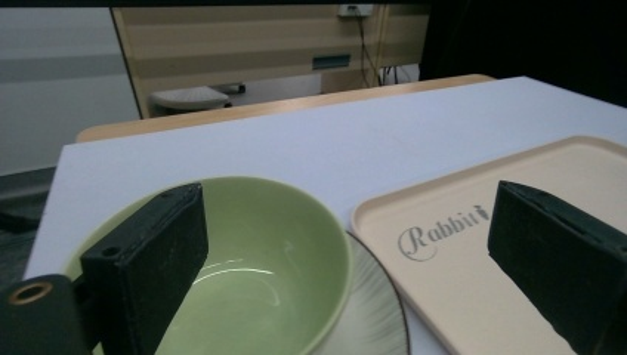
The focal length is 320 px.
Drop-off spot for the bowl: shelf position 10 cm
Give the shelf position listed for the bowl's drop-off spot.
The shelf position listed is 10 cm.
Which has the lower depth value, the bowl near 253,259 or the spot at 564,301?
the spot at 564,301
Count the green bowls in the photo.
One green bowl
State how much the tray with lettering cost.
Can't tell from the photo
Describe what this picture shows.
Black gripper fingers are seen above a white table with a green bowl, a streaked plate partly beneath it, and a beige tray marked "Rabbit".
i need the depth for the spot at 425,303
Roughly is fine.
about 20 cm
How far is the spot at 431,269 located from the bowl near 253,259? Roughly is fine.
about 12 cm
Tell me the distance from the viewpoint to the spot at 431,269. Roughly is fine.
about 23 cm
